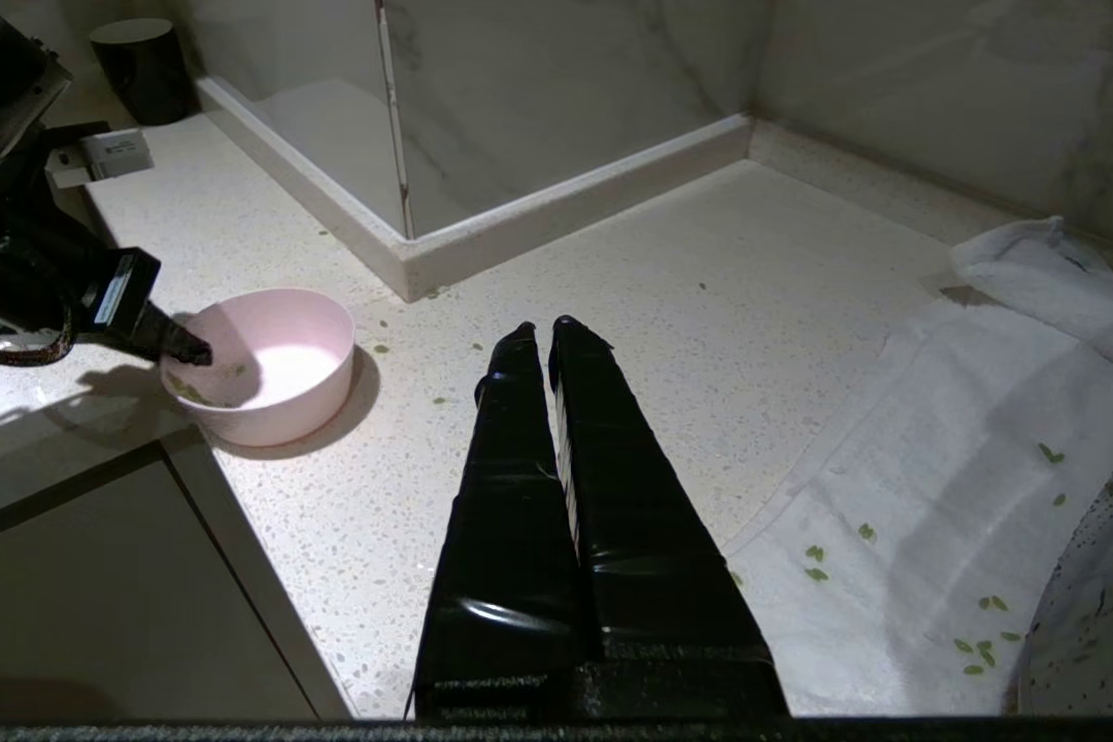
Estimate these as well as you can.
Width of the pale pink bowl please. I need it in centimeters. A rough figure will do. Just the number.
12
Q: distance between the white cloth @ (928, 467) and the pale pink bowl @ (296, 315)? I need it in centimeters. A rough figure will do. Just the number.
42
From the camera's point of view, is the pale pink bowl or the white cloth @ (928, 467) farther away?
pale pink bowl
